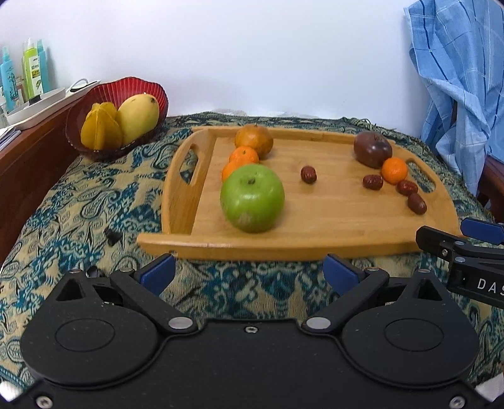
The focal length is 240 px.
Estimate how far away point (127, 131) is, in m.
0.347
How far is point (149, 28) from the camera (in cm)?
44.1
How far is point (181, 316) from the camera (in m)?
0.062
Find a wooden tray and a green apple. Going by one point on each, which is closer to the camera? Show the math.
Wooden tray: pixel (315, 220), depth ≈ 23.6 cm
Green apple: pixel (252, 198), depth ≈ 19.0 cm
Comparison: 19.0 < 23.6
Closer to the camera: green apple
